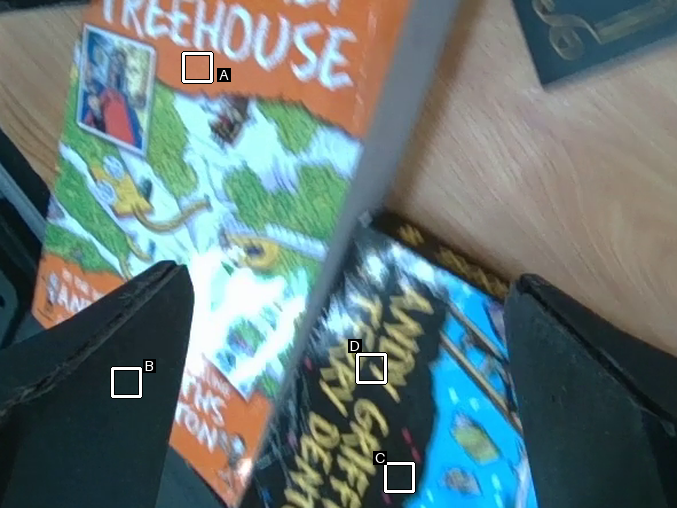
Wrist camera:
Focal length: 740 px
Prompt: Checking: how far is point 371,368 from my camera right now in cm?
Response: 23.2 centimetres

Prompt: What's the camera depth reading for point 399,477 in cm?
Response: 23.3 centimetres

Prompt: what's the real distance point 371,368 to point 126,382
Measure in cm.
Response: 12.7 centimetres

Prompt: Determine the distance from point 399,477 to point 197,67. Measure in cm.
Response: 14.4 centimetres

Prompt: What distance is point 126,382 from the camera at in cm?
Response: 11.4 centimetres

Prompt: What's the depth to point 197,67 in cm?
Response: 23.5 centimetres

